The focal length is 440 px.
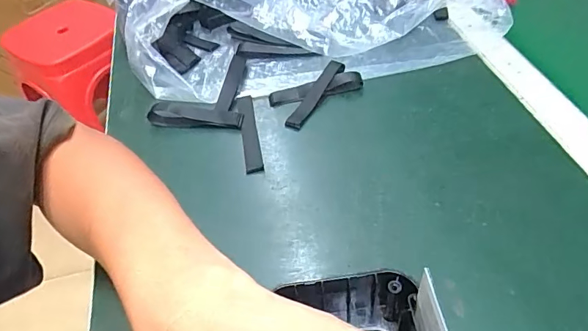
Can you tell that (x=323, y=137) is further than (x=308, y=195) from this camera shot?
Yes

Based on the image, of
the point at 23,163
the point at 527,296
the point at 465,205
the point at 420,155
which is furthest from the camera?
the point at 420,155

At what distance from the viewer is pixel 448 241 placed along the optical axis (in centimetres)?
33.0

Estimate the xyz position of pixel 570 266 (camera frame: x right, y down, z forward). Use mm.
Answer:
(193, 70, 308)

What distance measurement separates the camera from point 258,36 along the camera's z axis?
517mm

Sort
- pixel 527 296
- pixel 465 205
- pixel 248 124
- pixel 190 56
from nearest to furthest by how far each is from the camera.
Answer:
pixel 527 296 < pixel 465 205 < pixel 248 124 < pixel 190 56

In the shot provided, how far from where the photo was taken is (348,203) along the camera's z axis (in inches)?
14.16

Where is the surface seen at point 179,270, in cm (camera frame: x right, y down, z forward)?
(-5.3, 4.8, 20.3)

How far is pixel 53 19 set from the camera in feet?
4.051

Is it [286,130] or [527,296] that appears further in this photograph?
[286,130]

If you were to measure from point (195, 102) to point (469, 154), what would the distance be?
0.897ft

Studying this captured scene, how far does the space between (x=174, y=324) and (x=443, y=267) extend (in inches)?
8.13

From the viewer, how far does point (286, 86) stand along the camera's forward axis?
1.539 ft

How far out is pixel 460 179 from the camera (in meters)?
0.369

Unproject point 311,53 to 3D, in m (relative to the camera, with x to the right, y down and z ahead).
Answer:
(0.020, -0.124, 0.491)

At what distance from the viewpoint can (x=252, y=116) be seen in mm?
436

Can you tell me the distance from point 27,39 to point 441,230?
1.307 m

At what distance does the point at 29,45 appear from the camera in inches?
48.85

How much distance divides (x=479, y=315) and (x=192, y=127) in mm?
302

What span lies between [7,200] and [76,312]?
107.3 centimetres

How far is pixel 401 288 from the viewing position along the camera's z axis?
0.833ft

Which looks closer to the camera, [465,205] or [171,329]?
[171,329]

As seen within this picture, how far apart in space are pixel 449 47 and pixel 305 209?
0.863 feet
